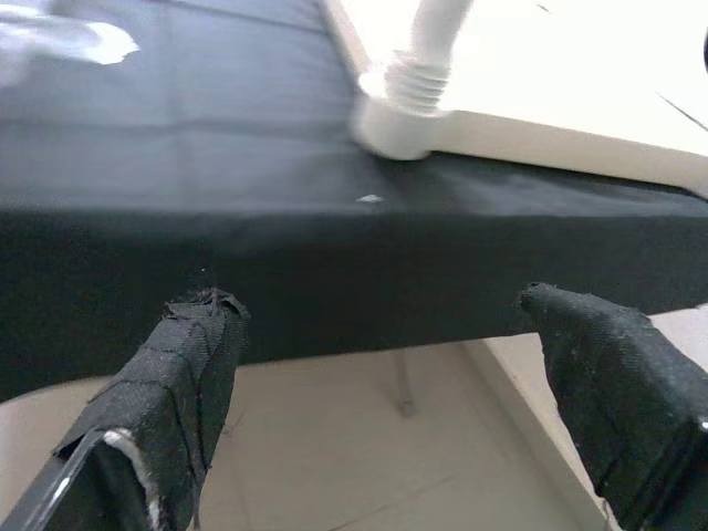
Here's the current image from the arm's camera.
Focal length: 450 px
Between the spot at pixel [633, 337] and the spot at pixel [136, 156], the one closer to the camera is the spot at pixel [633, 337].
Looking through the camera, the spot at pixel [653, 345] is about 2.8 in away.
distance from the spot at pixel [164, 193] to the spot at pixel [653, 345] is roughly 6.8 in
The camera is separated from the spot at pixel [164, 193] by 7.2 in.
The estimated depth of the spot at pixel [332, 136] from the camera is 9.8 in.
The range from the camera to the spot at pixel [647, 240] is 12.4 in.
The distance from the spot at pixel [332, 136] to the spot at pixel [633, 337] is 8.0 in.
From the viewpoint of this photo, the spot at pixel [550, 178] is 11.8 in away.
